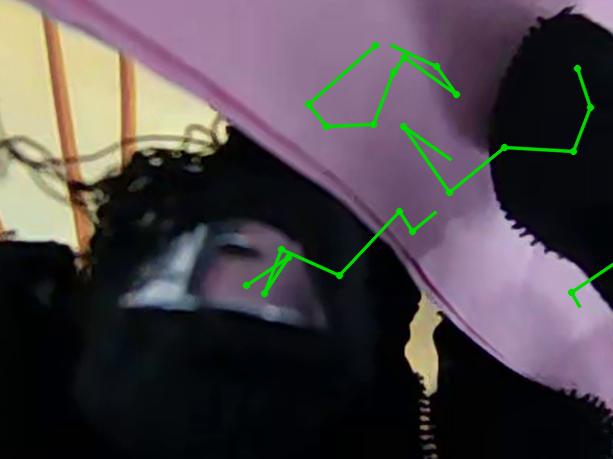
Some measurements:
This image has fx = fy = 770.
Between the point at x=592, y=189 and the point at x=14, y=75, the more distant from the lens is the point at x=14, y=75.
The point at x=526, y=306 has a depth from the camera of 4.0 inches.
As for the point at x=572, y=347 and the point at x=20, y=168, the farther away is the point at x=20, y=168.
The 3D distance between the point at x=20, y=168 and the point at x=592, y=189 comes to 18.0 inches.
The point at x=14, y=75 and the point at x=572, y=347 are 18.6 inches apart.
